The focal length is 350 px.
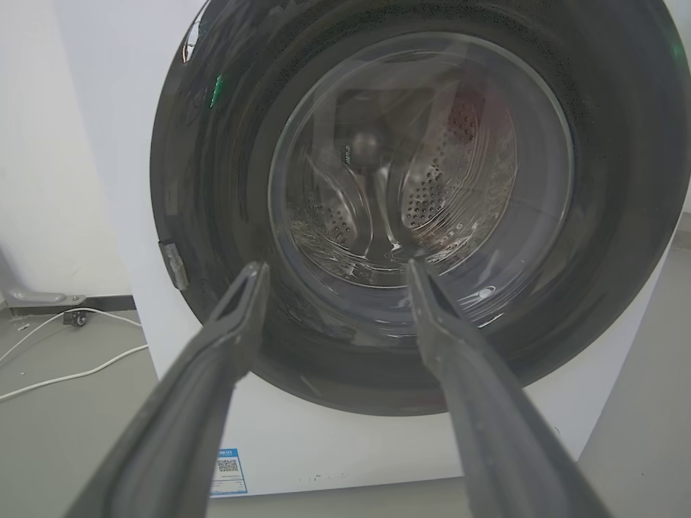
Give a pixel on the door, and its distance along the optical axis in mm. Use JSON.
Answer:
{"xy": [607, 179], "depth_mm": 330}

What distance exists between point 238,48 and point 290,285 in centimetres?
22.9

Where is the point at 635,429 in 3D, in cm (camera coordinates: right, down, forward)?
(55.7, 33.0, 66.2)

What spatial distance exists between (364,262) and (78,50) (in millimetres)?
342

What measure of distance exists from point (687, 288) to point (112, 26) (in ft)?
5.08

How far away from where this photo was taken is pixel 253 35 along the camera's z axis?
0.852ft

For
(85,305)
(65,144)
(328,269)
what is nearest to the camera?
(328,269)

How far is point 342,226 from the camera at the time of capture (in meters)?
0.41

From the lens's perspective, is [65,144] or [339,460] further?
[65,144]

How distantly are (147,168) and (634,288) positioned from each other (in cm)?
50.2

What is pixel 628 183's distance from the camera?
1.072ft

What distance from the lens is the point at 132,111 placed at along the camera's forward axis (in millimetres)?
298

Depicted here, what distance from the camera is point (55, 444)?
66.9 centimetres

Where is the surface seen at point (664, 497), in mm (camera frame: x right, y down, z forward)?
(519, 390, 549)

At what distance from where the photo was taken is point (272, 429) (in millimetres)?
483

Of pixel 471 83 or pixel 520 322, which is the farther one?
pixel 520 322

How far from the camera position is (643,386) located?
0.75 meters

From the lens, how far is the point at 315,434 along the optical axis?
1.619ft
